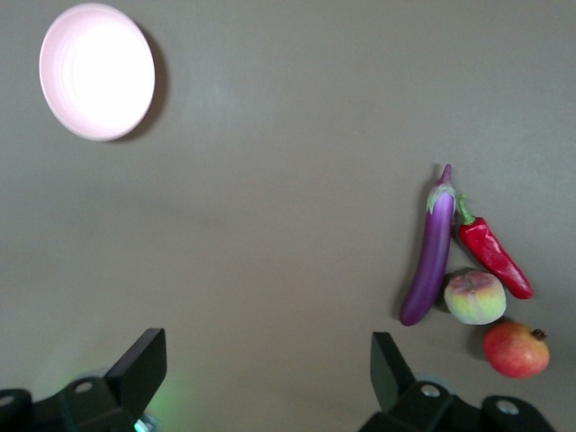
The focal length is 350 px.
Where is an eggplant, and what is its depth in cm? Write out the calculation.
Position in the image: (427, 283)
Endpoints: (415, 323), (450, 177)
Apparent span = sqrt((450 - 415)**2 + (323 - 177)**2) = 150 px
Real span ~ 22.4 cm
Distance from the camera = focal length * real span / apparent span = 350 * 22.4 / 150 = 52.3 cm
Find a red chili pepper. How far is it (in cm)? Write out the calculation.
Position in the image: (474, 233)
Endpoints: (461, 214), (524, 298)
Apparent span = sqrt((524 - 461)**2 + (298 - 214)**2) = 105 px
Real span ~ 14.6 cm
Distance from the camera = focal length * real span / apparent span = 350 * 14.6 / 105 = 48.7 cm
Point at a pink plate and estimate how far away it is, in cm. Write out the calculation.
Position in the image: (96, 63)
Endpoints: (40, 72), (154, 72)
Apparent span = 154 - 40 = 114 px
Real span ~ 18.5 cm
Distance from the camera = focal length * real span / apparent span = 350 * 18.5 / 114 = 56.8 cm
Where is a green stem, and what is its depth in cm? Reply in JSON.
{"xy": [466, 218], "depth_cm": 50.2}
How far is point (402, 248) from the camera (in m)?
0.545
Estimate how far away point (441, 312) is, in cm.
55.5
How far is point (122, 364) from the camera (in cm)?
12.0
